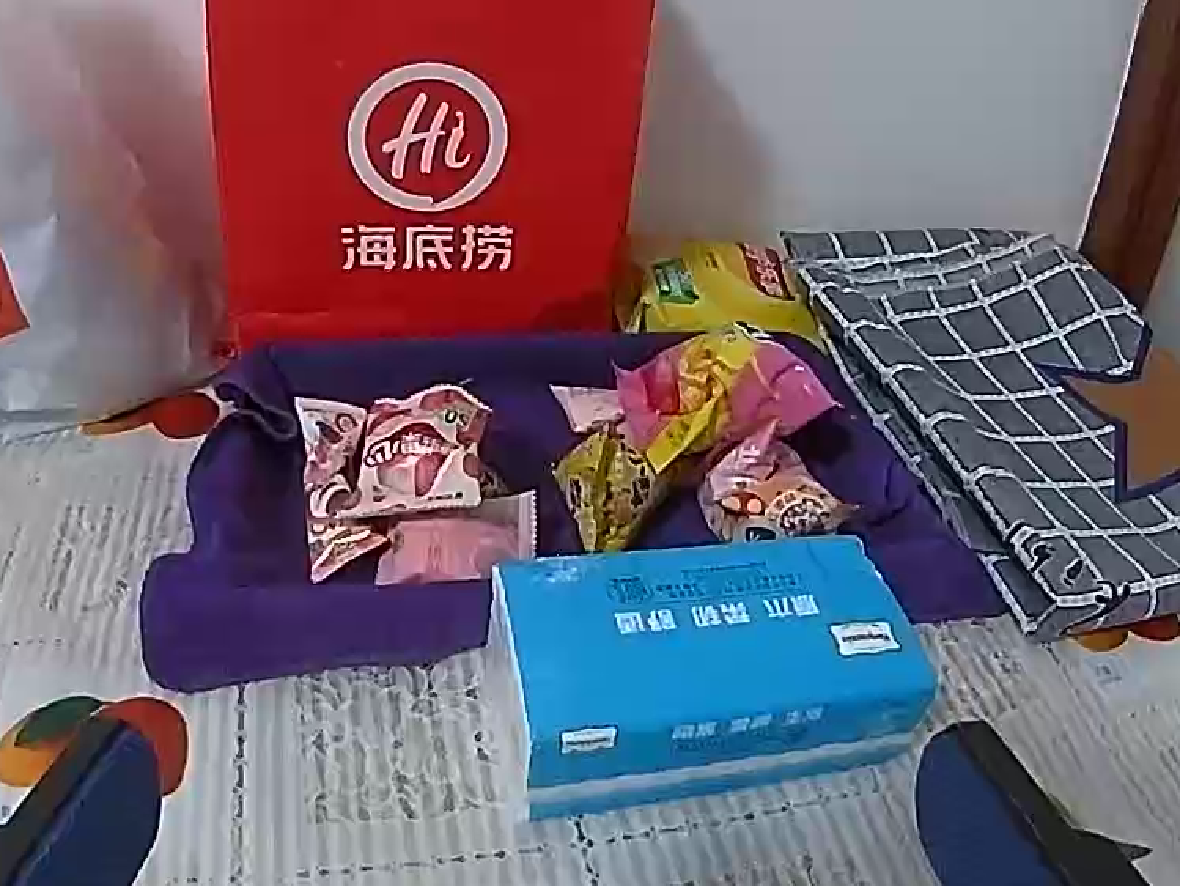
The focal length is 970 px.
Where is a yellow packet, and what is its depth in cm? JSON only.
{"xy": [713, 287], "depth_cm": 60.9}
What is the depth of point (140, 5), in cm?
50.2
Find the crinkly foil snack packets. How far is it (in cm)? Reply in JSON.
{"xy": [617, 491], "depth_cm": 43.8}
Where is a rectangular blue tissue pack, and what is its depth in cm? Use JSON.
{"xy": [705, 664], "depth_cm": 32.8}
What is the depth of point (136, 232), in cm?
48.9
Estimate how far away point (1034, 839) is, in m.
0.08
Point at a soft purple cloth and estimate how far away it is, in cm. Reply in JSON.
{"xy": [304, 625], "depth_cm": 37.6}
